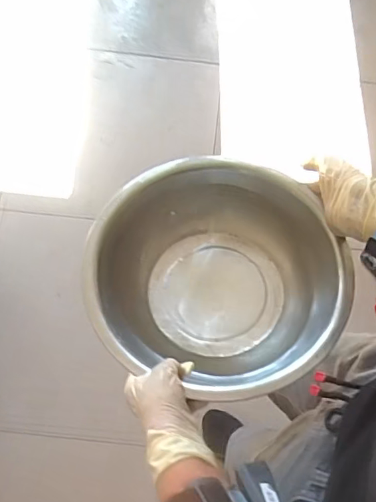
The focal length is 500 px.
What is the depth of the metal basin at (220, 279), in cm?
61.8
